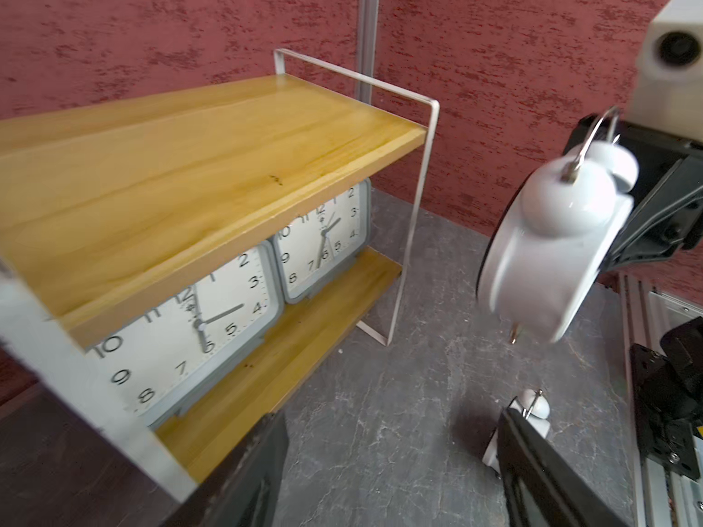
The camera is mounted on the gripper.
Prompt: The gripper must shift which way to line up with the small white round twin-bell clock, left or right? Tell me briefly.
Response: For the small white round twin-bell clock, it's right.

Prompt: Looking at the wrist camera feed, what's the up/down separation between the small white round twin-bell clock and the gripper's pointing line? In centimetres, please. Tell me briefly.
Response: Looks like 4.2 cm up.

Prompt: If the hand keeps moving straight where it points, how far until the fingertips are level with the small white round twin-bell clock? In centimetres, please. Tell me briefly.
Response: 5.7 cm forward.

